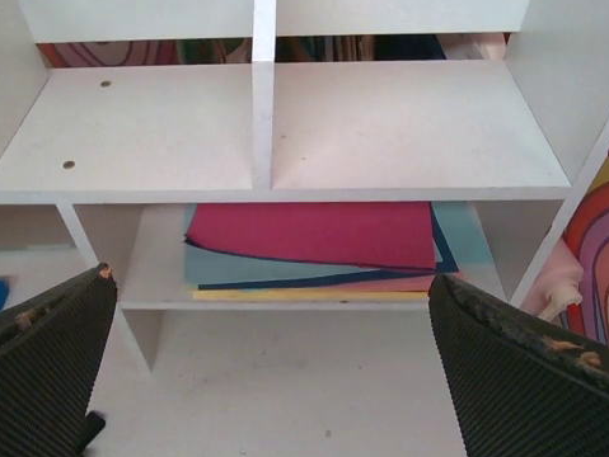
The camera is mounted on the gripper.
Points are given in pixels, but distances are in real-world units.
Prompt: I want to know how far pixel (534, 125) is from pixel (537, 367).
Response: I'd say 11.7 inches.

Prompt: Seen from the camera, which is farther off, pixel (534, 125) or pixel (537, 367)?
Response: Pixel (534, 125) is further.

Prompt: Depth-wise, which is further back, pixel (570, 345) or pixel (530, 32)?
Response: Pixel (530, 32) is the more distant one.

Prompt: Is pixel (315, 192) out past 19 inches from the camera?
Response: no

